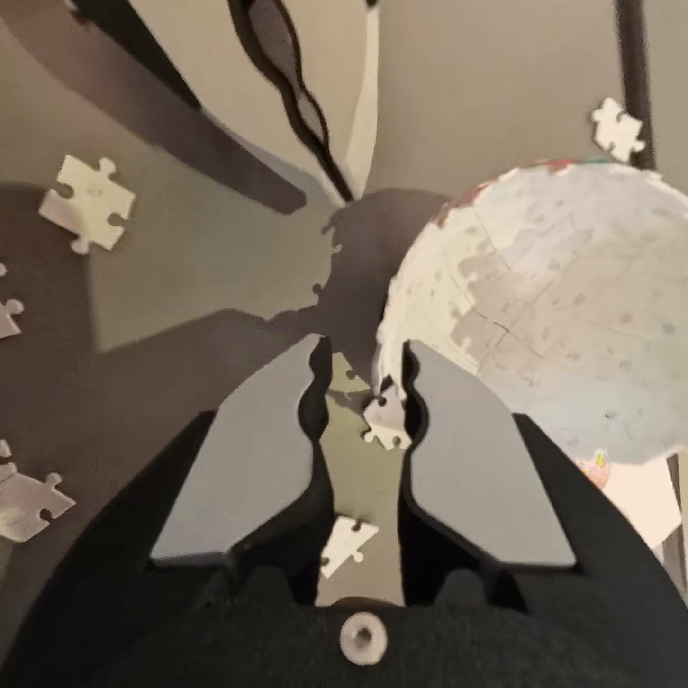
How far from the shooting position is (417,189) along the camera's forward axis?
210 mm

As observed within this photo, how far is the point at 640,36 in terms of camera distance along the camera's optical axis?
0.239m

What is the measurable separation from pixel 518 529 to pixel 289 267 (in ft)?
0.527

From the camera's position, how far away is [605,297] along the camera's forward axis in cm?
18.0

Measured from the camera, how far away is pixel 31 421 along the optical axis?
0.563 ft

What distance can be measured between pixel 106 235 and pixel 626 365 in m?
0.242

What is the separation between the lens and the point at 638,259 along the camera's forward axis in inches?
6.31

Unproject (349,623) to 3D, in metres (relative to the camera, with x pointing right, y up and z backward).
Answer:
(0.001, -0.037, -0.048)

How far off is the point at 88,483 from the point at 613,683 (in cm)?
20.4

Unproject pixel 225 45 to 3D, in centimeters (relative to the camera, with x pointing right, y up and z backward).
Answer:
(-3.3, 8.3, -11.8)

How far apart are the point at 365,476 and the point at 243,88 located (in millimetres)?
183

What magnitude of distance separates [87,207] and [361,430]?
162mm

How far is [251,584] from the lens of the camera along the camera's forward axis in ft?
0.183

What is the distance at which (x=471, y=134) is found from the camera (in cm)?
21.6

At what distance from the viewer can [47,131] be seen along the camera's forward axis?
168 millimetres

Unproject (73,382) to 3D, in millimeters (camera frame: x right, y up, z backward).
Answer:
(-118, -18, -175)

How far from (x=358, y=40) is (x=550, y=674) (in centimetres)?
14.8

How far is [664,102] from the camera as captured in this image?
0.814 ft
